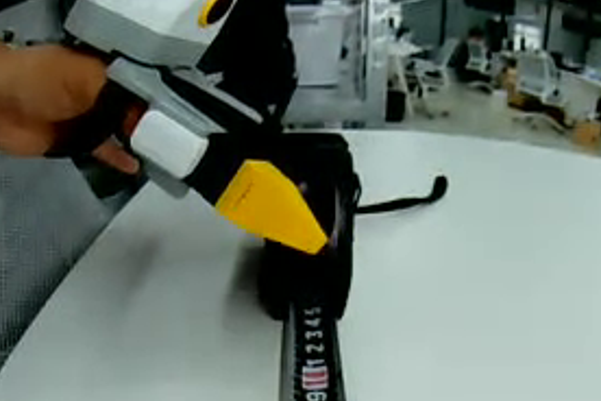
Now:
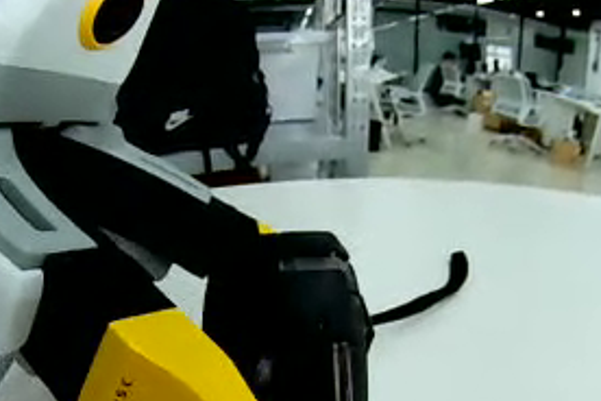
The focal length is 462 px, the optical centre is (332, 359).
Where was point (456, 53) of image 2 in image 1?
[482, 30]
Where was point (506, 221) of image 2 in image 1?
[488, 164]
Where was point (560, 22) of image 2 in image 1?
[588, 6]
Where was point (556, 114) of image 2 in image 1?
[579, 95]
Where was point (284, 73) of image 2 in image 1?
[310, 41]
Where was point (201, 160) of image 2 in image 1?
hidden
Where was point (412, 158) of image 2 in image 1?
[434, 129]
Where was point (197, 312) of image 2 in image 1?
hidden
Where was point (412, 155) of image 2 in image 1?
[434, 127]
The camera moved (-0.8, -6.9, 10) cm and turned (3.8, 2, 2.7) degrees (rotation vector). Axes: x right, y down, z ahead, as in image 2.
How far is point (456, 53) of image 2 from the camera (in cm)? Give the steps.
In image 1: (482, 30)
Lens distortion: too large to triangulate
Depth by eye ≈ 448.5 cm
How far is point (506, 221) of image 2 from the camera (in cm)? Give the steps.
In image 1: (488, 164)
Lens distortion: too large to triangulate
Depth by eye ≈ 38.1 cm
